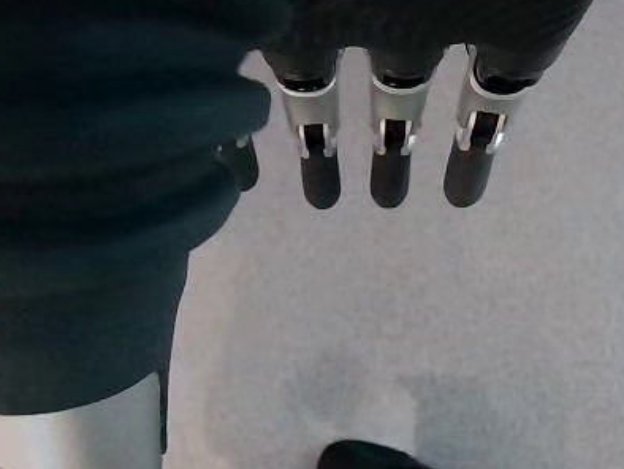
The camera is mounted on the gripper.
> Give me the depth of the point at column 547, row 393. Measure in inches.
about 21.1 in
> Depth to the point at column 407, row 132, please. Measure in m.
about 0.177 m
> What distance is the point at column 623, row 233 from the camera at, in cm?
about 59.6 cm
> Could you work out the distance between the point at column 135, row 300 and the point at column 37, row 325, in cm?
about 1.4 cm
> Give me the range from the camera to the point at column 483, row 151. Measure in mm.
about 168 mm
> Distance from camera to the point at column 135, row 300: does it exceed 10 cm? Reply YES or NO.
NO
